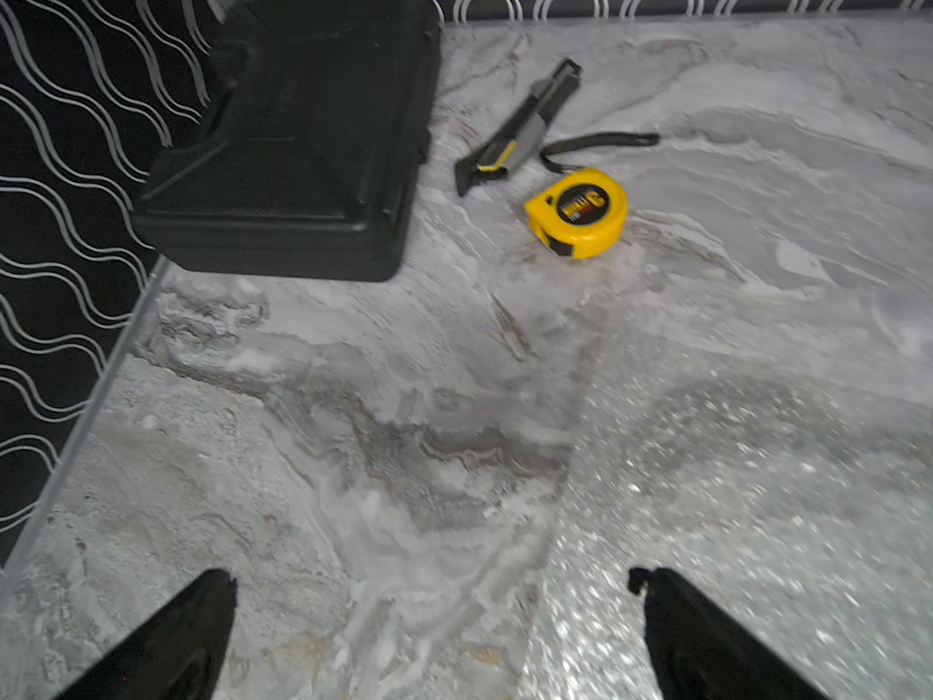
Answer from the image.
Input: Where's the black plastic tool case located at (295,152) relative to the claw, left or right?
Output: left
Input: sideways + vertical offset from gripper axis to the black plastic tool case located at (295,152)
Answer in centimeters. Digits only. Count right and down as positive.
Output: [-10.3, -7.6]
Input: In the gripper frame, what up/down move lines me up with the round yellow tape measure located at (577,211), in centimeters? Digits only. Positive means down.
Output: -4.3
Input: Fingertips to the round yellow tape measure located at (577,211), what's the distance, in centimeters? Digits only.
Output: 25.8
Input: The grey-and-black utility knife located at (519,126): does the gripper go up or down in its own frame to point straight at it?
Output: up
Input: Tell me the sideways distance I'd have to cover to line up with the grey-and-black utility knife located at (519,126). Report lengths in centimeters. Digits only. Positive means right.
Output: 6.2
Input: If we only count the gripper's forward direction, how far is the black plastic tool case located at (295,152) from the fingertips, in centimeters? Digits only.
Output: 26.9
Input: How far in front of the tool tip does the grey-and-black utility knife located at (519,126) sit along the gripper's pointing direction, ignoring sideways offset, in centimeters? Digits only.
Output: 31.9
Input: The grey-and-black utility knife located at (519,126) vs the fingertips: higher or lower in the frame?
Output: higher
